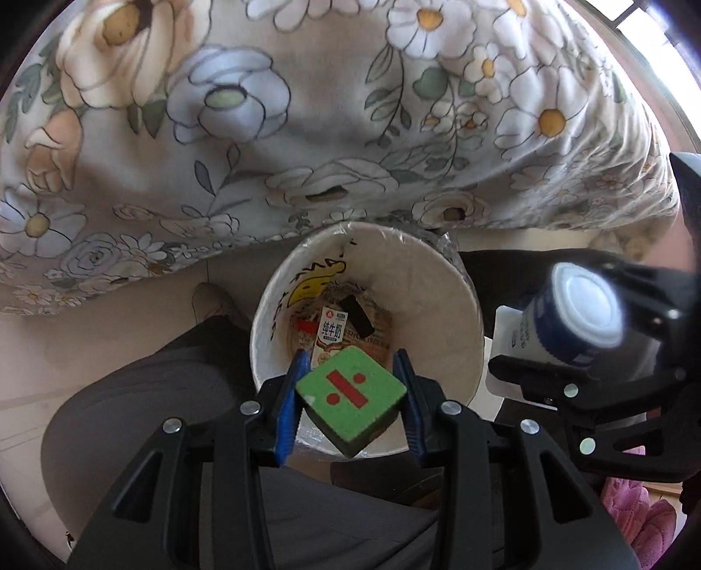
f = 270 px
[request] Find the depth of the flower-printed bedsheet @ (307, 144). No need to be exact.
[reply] 11 cm.
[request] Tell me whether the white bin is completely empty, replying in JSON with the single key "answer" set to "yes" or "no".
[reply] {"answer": "no"}
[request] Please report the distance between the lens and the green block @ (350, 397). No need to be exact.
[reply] 9 cm.
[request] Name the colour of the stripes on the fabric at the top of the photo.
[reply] No stripes; it's a floral print.
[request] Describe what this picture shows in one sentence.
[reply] A black gripper holds a green block with red markings above a white bin with some trash in it, next to floral fabric hanging over a pale floor.
